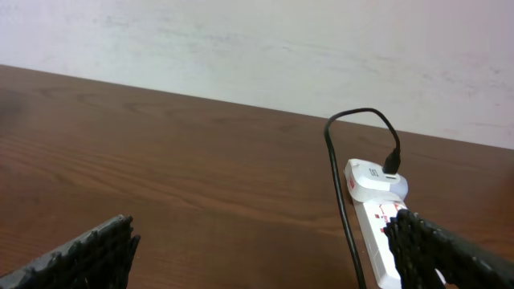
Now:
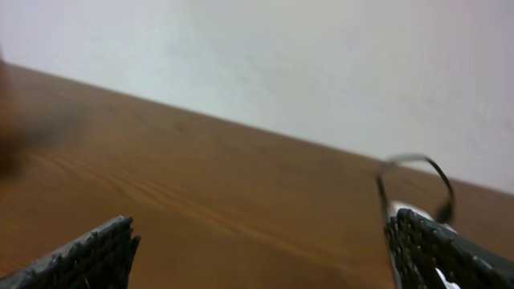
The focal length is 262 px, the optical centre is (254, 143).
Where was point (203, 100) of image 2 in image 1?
[151, 75]
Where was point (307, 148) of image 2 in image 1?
[263, 115]
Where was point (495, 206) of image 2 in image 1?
[434, 150]
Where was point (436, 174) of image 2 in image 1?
[384, 127]
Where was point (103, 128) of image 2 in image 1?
[37, 116]
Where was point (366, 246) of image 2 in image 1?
[324, 200]
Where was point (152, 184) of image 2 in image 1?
[101, 168]
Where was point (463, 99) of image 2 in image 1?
[404, 53]
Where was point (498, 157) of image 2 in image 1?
[436, 106]
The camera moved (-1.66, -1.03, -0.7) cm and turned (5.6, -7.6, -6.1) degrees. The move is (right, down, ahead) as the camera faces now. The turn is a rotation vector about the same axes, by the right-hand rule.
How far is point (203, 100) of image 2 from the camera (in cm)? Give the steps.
In image 1: (151, 75)
Lens distortion: small
Corrected for the turn = (151, 75) rotated by (-5.6, 7.6, 6.1) degrees = (197, 96)
Shift in x = 197 − 203 = -6 px, too small to triangulate
Depth by eye ≈ 66.3 cm
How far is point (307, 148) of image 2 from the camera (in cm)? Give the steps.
In image 1: (263, 115)
Lens distortion: small
Corrected for the turn = (263, 115) rotated by (-5.6, 7.6, 6.1) degrees = (300, 143)
Shift in x = 300 − 307 = -7 px, too small to triangulate
Depth by eye ≈ 58.0 cm
